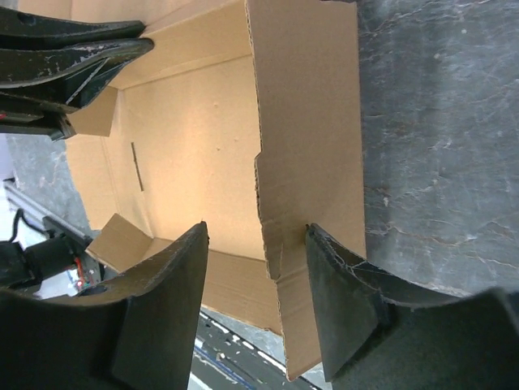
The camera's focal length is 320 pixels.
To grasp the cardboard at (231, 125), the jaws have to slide left.
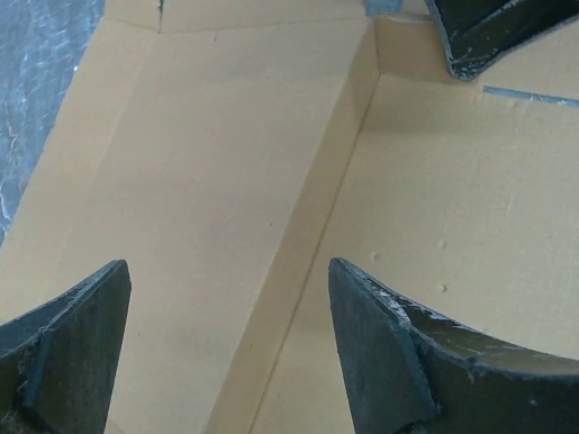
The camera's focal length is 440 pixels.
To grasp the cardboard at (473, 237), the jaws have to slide right.
